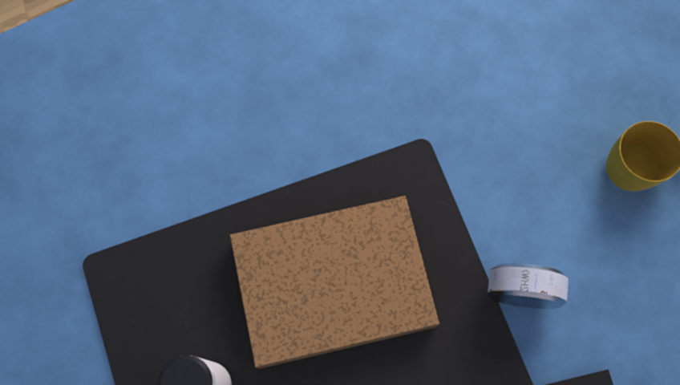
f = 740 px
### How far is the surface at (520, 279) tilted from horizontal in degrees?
23

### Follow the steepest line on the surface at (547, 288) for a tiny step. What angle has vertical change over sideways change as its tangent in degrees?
15

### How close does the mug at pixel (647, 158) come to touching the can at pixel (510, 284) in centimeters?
14

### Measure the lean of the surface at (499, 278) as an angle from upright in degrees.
32

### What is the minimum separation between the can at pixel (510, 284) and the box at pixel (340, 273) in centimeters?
6

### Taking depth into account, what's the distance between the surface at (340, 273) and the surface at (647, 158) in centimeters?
41

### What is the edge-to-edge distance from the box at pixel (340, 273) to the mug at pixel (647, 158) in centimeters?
25

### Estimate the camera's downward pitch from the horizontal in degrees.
74

